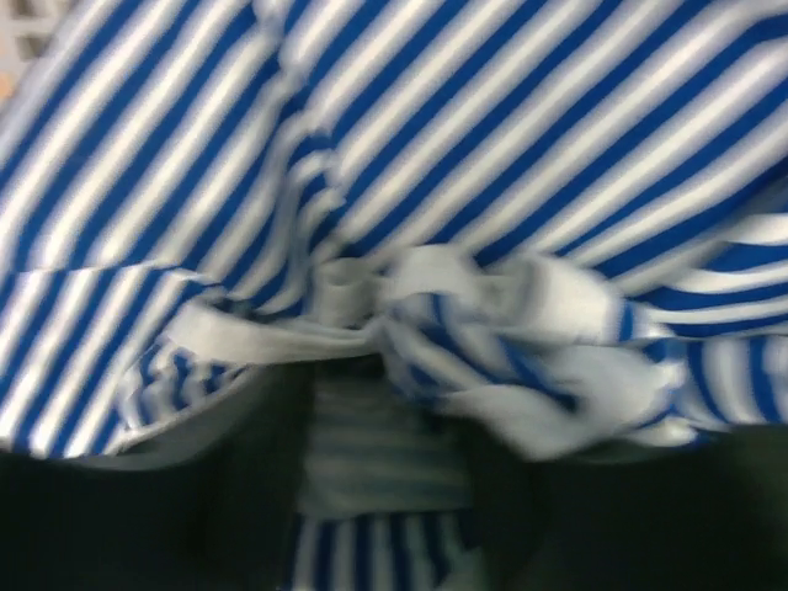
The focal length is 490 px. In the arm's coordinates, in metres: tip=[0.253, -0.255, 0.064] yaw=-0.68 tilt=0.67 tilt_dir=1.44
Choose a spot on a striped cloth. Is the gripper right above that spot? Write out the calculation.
Striped cloth: at (201, 148)
Spot straight below the gripper: (384, 357)
Error right in the image: about -0.022 m
Error up in the image: about 0.062 m
Image right, in the arm's axes = (cos(yaw), sin(yaw)) = (cos(-0.68), sin(-0.68)) = (0.778, -0.629)
Image up, in the arm's axes = (-sin(yaw), cos(yaw)) = (0.629, 0.778)
Move = error right * image right + error up * image up = -0.022 * (0.778, -0.629) + 0.062 * (0.629, 0.778) = (0.022, 0.062) m
New position = tip + move = (0.253, -0.255) + (0.022, 0.062) = (0.275, -0.193) m
Length of the move = sqrt(0.022^2 + 0.062^2) = 0.066 m
Lined up (within 0.02 m)? 0.066 >= 0.02, so no
